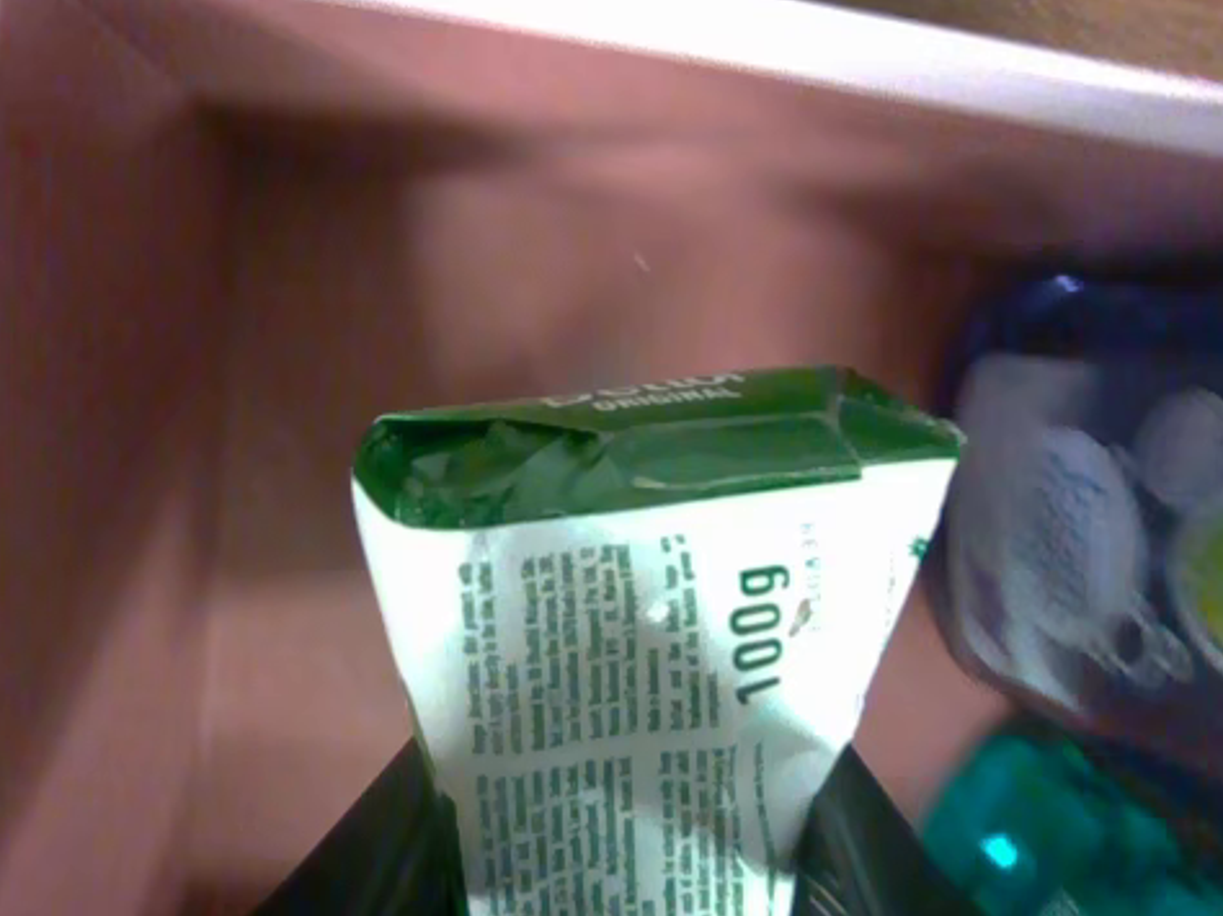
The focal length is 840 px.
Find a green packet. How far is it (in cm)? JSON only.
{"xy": [648, 543], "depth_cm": 6.4}
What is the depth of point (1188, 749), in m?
0.11
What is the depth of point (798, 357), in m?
0.17
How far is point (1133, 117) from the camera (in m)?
0.08
